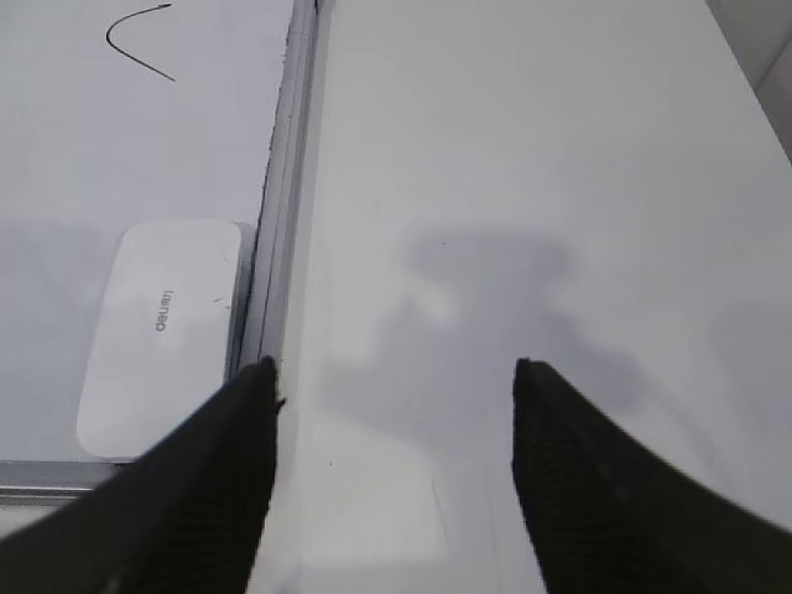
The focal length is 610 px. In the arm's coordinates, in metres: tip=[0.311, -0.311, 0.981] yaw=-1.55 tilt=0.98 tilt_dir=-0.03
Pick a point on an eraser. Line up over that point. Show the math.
Eraser: at (159, 332)
Where the gripper would land: (353, 546)
Offset right in the picture ≈ -0.094 m
Offset up in the picture ≈ 0.089 m
Picture right, in the arm's axes = (cos(yaw), sin(yaw)) = (cos(-1.55), sin(-1.55)) = (0.021, -1.000)
Picture up, in the arm's axes = (-sin(yaw), cos(yaw)) = (1.000, 0.021)
Move = offset right · picture right + offset up · picture up = -0.094 · (0.021, -1.000) + 0.089 · (1.000, 0.021) = (0.087, 0.096) m
Target = tip + move = (0.311, -0.311) + (0.087, 0.096) = (0.398, -0.215) m
Distance to move = √(0.087² + 0.096²) = 0.130 m
Lined up before the move (within 0.02 m)? 0.130 ≥ 0.02, so no
